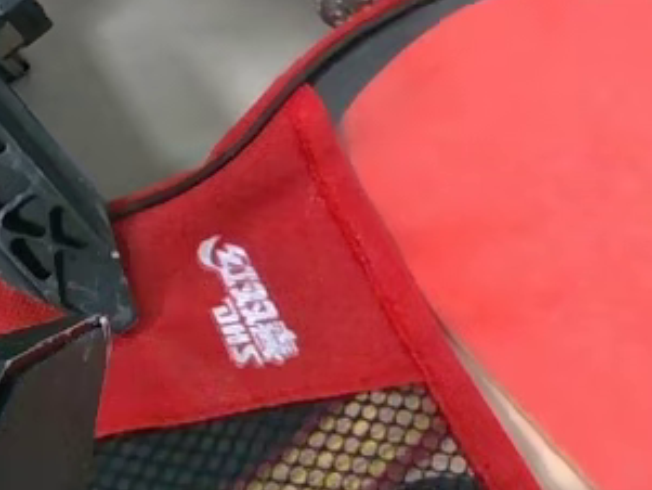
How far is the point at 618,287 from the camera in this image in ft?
0.720

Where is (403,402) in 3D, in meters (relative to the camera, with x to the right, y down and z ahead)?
(0.019, 0.039, 0.212)

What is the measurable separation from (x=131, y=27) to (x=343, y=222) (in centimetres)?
9.4

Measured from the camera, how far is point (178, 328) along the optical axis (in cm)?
21.5

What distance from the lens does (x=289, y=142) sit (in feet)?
0.753

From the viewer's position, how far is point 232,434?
0.208 meters

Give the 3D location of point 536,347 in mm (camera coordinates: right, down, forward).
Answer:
(52, 26, 216)

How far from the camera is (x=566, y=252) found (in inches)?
8.81

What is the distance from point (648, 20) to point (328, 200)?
0.108 meters

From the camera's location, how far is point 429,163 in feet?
0.761

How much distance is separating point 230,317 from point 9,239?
5.8cm

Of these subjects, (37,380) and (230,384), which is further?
(230,384)

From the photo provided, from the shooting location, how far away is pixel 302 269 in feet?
0.726

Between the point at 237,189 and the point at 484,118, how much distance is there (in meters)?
0.070

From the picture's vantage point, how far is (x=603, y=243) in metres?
0.224

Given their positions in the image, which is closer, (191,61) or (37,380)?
(37,380)

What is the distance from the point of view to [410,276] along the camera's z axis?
0.219 metres

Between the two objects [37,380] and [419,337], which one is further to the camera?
[419,337]

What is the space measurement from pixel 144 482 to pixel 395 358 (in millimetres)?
68

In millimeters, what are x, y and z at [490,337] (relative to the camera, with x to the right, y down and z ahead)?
(41, 23, 218)

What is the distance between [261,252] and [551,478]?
0.091 metres
